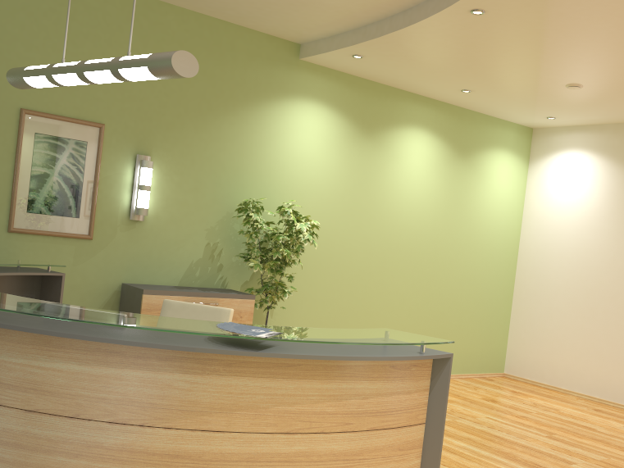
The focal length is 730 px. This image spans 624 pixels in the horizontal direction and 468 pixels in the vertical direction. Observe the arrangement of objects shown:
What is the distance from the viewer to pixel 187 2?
6.44 m

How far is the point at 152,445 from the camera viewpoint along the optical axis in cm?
290

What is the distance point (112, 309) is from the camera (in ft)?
21.0

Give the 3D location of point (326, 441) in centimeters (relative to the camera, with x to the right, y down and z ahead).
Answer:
(6, 90, 312)

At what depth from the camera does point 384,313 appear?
8377 mm

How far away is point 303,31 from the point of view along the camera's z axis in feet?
22.8

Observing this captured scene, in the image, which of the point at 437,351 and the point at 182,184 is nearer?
the point at 437,351

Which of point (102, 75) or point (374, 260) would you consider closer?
point (102, 75)

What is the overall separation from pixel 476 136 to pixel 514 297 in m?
2.26

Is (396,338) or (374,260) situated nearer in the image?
(396,338)

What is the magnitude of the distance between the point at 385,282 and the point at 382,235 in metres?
0.54

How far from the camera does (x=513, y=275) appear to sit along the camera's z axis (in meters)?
9.75

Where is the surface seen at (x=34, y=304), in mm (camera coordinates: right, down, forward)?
(-1201, 305, 3122)

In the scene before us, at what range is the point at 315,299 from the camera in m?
7.75

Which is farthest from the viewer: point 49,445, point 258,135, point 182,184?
point 258,135

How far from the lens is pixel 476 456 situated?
5688mm

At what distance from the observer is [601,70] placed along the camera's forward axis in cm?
659

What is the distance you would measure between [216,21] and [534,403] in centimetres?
530

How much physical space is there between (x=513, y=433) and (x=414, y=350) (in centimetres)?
359

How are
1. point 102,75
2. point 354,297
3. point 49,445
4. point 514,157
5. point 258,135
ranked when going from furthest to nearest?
point 514,157
point 354,297
point 258,135
point 102,75
point 49,445

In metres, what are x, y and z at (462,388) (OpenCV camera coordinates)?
(1.76, 1.82, 8.51)

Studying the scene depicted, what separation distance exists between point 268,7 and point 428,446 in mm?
4230

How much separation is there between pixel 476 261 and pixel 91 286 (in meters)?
5.02
